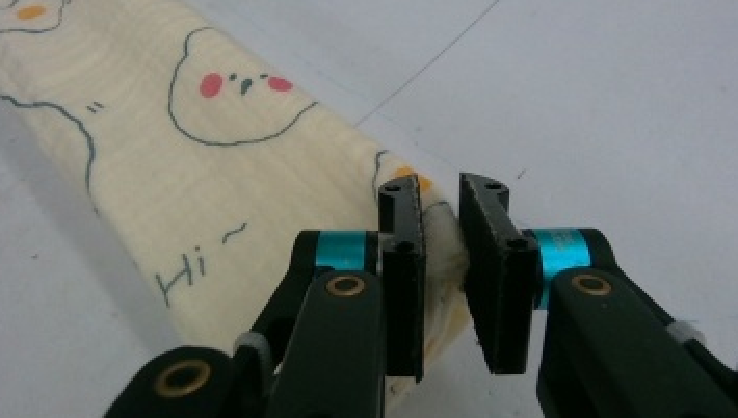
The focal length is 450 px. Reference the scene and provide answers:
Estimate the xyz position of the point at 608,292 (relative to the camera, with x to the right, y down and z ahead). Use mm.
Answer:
(36, 12, 66)

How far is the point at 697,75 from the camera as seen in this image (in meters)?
0.145

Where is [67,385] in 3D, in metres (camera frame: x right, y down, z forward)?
(-0.088, 0.052, 0.137)

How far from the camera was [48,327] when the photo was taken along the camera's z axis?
146 millimetres

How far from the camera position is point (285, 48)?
0.591 feet

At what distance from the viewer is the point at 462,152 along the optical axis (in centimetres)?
14.8

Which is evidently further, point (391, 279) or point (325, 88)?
point (325, 88)

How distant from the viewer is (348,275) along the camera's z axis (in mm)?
73

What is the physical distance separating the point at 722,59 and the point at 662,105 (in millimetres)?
29

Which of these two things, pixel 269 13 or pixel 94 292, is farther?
pixel 269 13

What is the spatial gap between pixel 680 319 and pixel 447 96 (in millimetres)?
98

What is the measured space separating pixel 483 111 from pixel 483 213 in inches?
3.08

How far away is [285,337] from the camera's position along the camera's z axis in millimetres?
72

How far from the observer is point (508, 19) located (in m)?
0.168

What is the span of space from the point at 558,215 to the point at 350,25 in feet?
0.359

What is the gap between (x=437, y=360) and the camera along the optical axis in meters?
0.121

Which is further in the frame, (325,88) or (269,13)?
(269,13)

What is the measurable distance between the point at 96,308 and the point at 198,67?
0.087 meters

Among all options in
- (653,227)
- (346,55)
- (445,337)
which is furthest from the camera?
(346,55)

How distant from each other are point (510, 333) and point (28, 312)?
0.152 metres

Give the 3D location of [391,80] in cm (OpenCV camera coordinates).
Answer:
(0.9, -4.8, 16.5)

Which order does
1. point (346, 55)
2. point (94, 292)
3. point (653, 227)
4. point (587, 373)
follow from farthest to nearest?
1. point (346, 55)
2. point (94, 292)
3. point (653, 227)
4. point (587, 373)

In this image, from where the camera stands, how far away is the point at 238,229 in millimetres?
123
